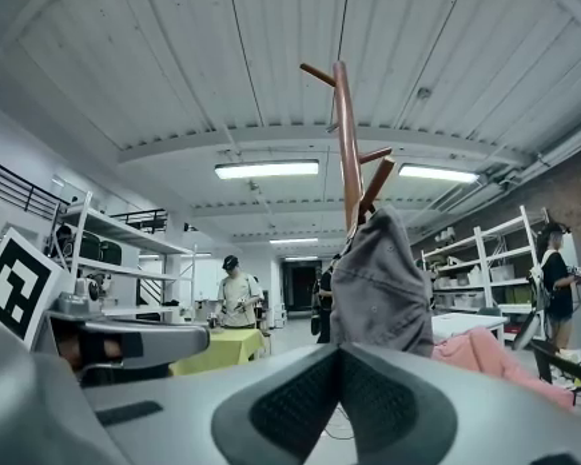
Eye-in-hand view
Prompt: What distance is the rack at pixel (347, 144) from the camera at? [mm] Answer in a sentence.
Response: The z-distance from the camera to the rack at pixel (347, 144) is 328 millimetres.

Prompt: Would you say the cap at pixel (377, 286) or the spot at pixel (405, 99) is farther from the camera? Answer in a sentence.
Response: Of the cap at pixel (377, 286) and the spot at pixel (405, 99), the one sitting further away is the spot at pixel (405, 99).

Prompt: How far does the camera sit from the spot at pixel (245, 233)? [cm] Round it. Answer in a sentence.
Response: From the viewpoint of this photo, the spot at pixel (245, 233) is 490 centimetres away.

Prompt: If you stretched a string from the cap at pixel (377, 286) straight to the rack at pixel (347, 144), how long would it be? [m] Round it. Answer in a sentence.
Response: Measured point to point, the cap at pixel (377, 286) and the rack at pixel (347, 144) are 0.25 metres apart.

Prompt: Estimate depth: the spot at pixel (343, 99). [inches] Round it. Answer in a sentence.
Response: The spot at pixel (343, 99) sits 14 inches from the camera.

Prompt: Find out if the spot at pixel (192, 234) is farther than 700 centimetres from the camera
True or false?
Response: false

